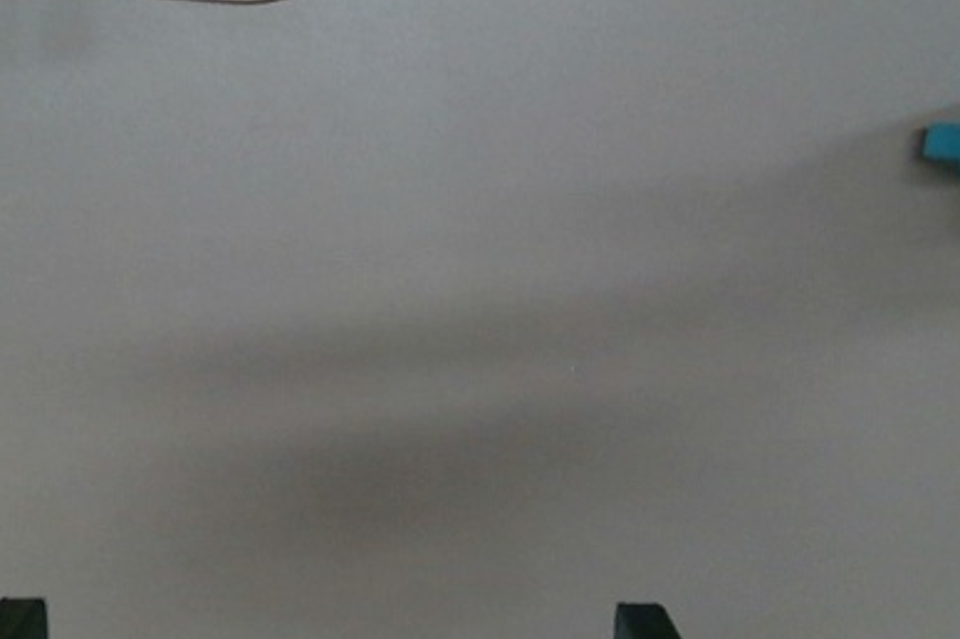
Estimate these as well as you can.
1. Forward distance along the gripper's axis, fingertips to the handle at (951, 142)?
32.5cm
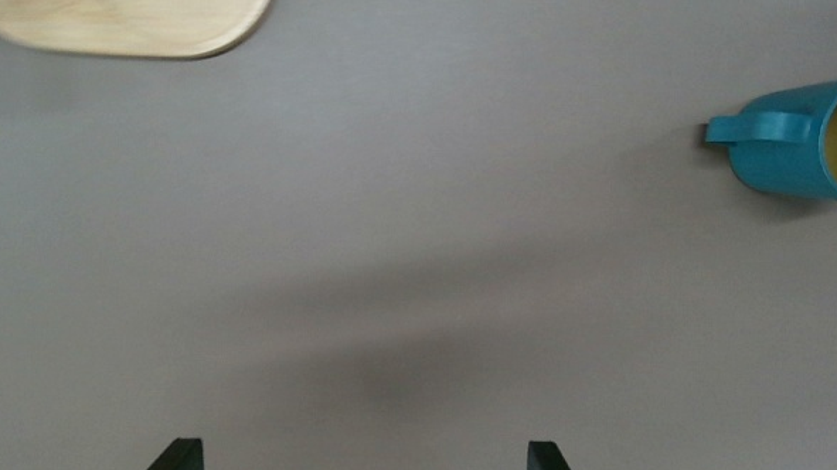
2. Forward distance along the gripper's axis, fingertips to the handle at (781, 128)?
17.6cm
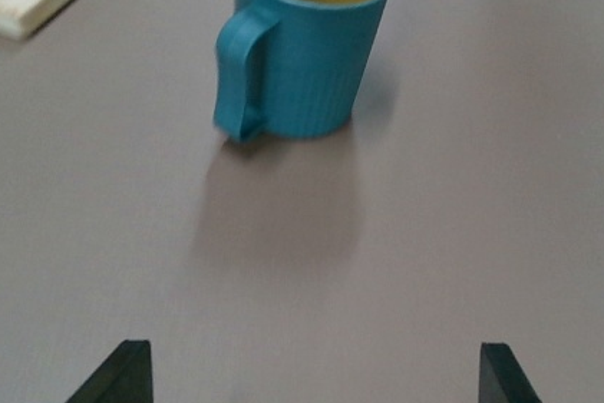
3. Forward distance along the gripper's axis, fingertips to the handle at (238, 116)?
11.9cm
